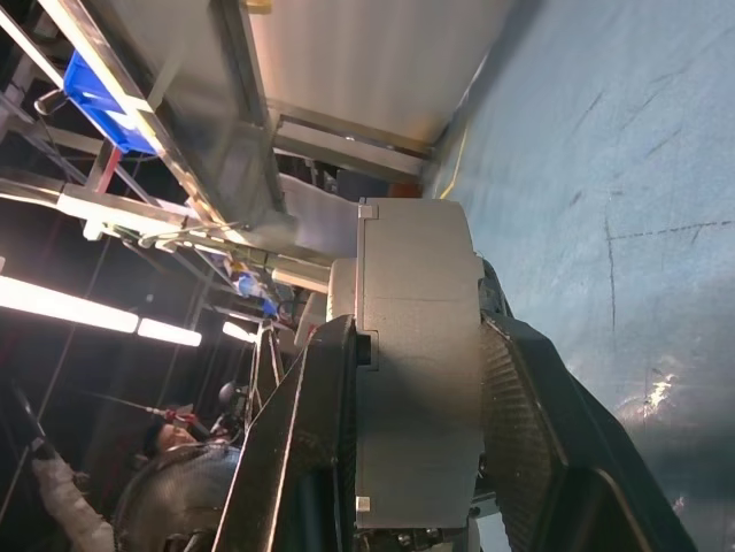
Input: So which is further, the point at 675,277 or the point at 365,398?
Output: point at 675,277
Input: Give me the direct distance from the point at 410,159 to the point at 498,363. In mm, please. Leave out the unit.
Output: 1042
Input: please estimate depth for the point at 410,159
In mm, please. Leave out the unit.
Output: 1074
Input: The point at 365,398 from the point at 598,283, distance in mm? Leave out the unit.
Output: 183
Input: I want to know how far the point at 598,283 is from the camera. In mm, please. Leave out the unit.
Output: 226
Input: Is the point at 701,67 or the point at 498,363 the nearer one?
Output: point at 498,363
